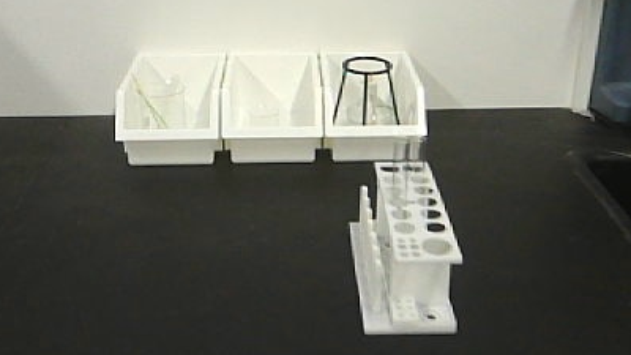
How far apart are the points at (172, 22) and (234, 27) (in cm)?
10.4
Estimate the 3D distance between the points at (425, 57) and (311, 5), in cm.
21.8
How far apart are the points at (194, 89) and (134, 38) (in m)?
0.131
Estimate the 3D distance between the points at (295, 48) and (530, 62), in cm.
41.2
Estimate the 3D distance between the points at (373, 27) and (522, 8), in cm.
25.9
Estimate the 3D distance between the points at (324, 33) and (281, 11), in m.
0.082
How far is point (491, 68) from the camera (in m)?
1.367
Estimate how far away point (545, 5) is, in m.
1.324
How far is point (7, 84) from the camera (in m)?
1.354
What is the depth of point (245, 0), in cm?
130.0
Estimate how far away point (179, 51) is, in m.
1.327
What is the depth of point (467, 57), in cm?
135.0
